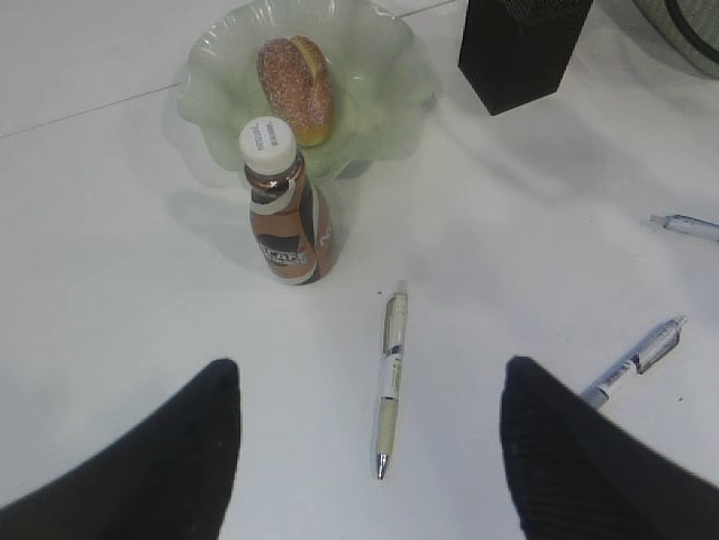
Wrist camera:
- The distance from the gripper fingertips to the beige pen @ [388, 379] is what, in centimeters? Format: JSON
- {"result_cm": 29.6}
